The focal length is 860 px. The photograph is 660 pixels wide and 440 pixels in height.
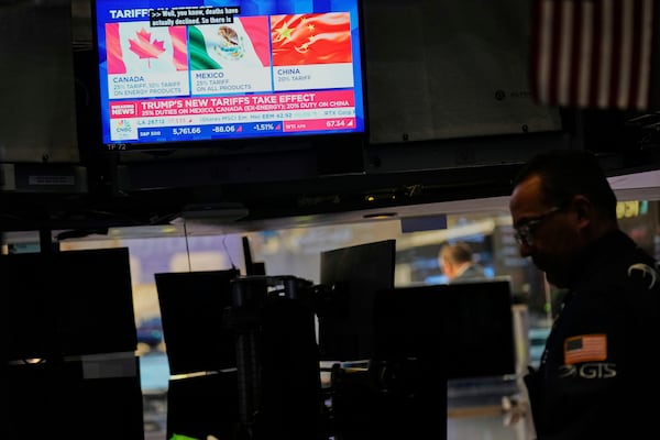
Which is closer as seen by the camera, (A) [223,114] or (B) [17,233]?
(A) [223,114]

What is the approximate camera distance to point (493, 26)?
295 cm

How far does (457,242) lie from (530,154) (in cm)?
533

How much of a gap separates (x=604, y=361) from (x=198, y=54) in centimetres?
173

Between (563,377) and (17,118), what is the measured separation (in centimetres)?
197

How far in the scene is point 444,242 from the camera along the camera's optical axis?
818 cm

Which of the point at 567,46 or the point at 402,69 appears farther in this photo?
the point at 402,69

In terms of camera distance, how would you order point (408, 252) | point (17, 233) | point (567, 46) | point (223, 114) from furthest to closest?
point (408, 252) → point (17, 233) → point (223, 114) → point (567, 46)

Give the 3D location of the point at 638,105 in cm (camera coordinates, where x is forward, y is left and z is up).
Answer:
(150, -54, 20)

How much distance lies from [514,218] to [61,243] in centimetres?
237

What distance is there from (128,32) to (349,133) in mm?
813

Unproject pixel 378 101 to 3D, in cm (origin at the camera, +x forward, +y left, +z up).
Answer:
(293, -17, 40)

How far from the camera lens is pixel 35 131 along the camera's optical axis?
9.38 feet

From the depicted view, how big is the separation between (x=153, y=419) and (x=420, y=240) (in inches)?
176

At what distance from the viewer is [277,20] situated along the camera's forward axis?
9.43 feet

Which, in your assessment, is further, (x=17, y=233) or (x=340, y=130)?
(x=17, y=233)

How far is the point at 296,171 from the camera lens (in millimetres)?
3002

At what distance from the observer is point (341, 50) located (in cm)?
287

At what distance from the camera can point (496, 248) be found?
8.29 meters

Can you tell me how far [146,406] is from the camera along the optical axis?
12.1 feet

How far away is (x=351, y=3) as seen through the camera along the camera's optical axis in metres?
2.86

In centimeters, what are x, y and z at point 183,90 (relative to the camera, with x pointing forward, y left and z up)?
(287, 49, 43)

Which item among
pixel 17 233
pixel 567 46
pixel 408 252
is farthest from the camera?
pixel 408 252
